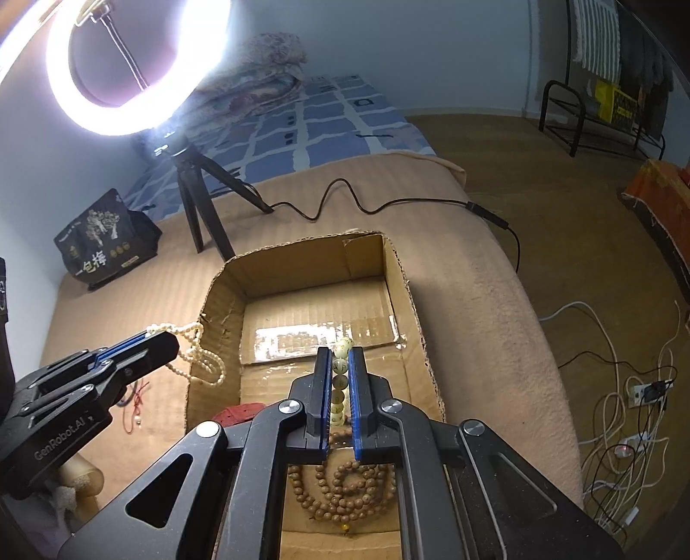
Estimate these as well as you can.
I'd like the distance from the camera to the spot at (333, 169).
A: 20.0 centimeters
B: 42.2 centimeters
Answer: B
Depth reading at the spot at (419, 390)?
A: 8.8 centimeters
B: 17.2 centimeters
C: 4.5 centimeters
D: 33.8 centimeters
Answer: B
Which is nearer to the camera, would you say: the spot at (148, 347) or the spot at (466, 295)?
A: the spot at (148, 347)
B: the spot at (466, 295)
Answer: A
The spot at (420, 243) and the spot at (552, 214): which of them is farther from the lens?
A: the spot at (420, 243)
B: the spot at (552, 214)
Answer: B
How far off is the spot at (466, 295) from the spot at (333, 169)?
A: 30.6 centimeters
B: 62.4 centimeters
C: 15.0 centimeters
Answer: A
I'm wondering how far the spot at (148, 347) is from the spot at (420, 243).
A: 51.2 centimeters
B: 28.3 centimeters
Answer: B
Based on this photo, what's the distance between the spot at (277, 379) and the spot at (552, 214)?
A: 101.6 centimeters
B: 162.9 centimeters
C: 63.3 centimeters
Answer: A
